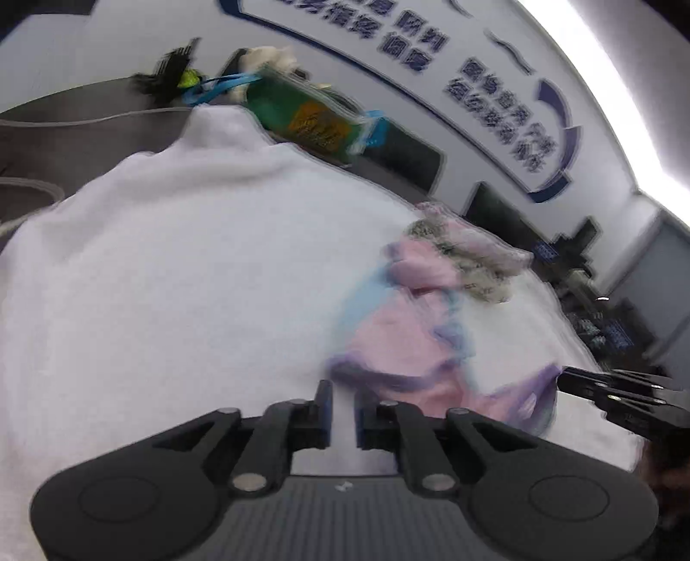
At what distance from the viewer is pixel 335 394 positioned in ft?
0.652

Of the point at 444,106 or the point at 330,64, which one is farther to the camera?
the point at 444,106

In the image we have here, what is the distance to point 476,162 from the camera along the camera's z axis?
2605mm

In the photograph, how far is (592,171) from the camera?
8.652 feet

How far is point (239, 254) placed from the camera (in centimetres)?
25.3

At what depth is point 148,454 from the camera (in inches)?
2.41

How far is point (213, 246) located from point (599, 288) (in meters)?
4.641

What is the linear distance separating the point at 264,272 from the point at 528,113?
3270 millimetres

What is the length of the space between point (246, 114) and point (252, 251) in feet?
1.033

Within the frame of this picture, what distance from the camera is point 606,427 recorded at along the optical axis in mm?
461

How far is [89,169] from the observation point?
0.728 ft

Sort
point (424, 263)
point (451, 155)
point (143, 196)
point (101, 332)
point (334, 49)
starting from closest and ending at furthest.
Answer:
point (101, 332), point (143, 196), point (424, 263), point (334, 49), point (451, 155)

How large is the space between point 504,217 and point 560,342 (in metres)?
1.354

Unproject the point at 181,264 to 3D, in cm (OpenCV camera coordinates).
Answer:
(-11.6, -3.3, 20.7)

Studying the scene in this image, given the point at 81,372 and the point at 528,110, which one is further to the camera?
the point at 528,110

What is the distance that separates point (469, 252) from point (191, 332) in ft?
1.337

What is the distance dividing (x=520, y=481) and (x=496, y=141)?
320.8 cm

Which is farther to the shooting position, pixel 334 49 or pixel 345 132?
pixel 334 49

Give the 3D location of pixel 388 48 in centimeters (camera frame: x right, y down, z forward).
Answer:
(33.8, -204.7, 186.2)

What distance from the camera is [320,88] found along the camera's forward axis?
22.54 inches

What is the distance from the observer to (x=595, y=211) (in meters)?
2.990

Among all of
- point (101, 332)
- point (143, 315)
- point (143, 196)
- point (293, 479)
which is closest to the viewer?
point (293, 479)

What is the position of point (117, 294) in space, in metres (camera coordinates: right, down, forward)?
(-0.136, -0.010, 0.157)
